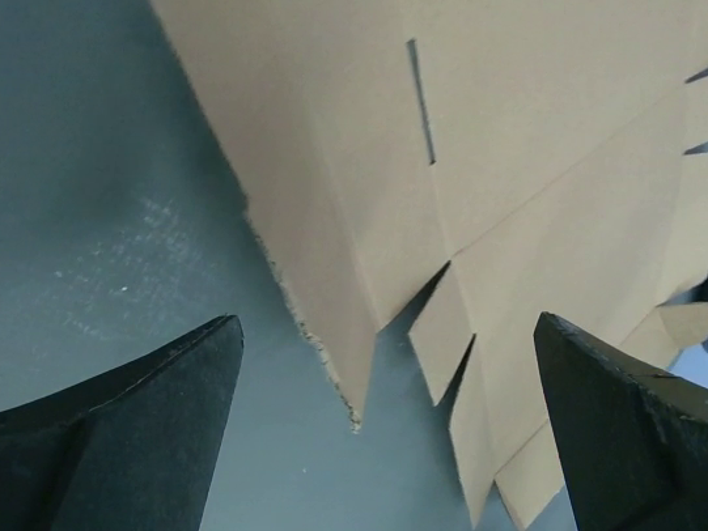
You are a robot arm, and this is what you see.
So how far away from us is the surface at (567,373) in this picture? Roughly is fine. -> Close to 12 cm.
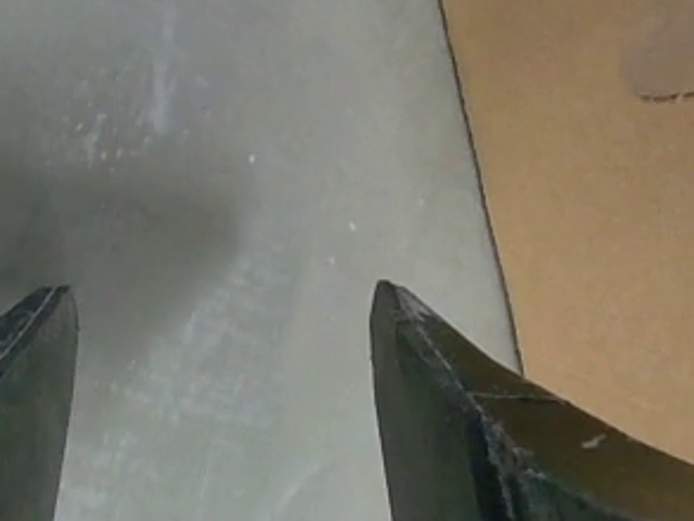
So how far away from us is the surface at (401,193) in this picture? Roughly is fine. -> Close to 19 cm.
